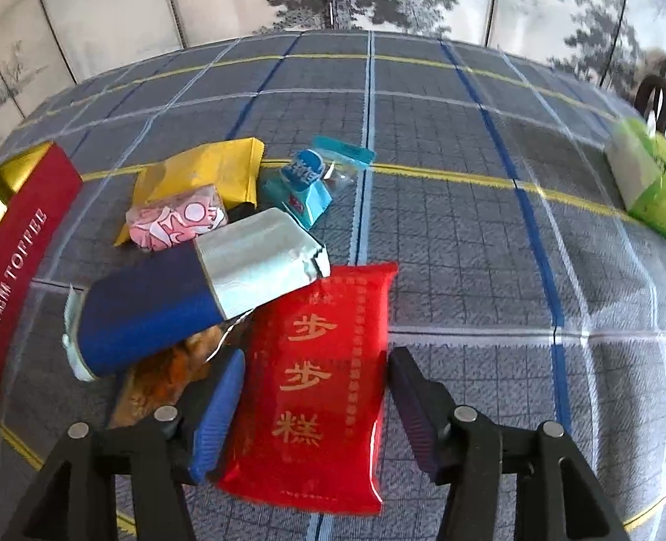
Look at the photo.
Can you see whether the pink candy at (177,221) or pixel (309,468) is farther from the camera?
The pink candy at (177,221)

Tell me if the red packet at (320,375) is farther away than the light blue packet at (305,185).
No

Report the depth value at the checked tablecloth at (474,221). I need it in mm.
Around 165 millimetres

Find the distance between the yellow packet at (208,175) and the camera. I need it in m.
Around 0.165 metres

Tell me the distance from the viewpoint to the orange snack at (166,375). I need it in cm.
Around 10.9 centimetres

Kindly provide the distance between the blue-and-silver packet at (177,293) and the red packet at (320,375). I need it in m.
Around 0.061 metres

